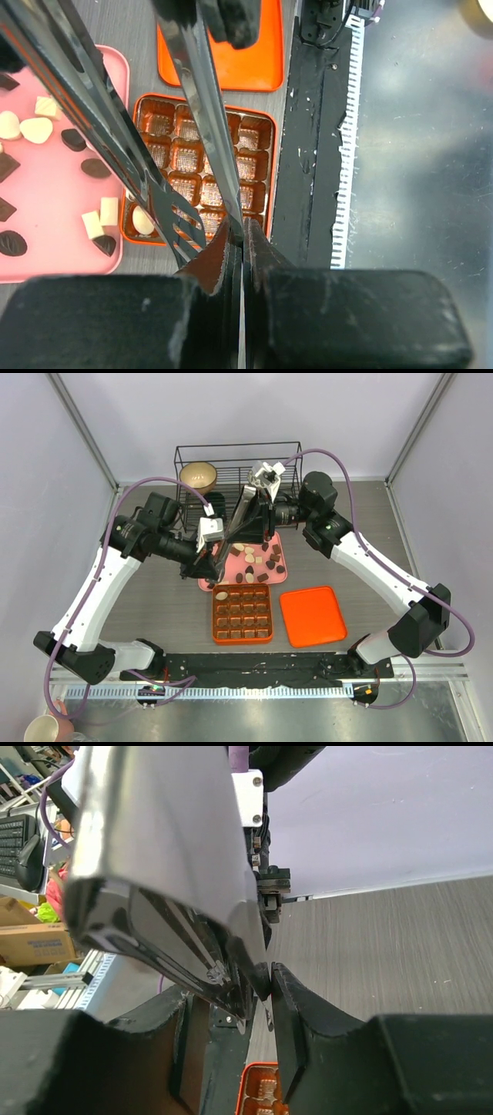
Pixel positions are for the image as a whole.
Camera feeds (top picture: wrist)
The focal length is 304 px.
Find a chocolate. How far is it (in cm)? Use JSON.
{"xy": [37, 130], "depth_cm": 36.6}
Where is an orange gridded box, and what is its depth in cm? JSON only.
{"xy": [248, 164], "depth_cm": 44.2}
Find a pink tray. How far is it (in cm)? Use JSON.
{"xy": [46, 185], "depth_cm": 38.0}
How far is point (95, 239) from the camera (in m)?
0.371
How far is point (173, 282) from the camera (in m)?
0.033
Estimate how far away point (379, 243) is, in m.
0.496
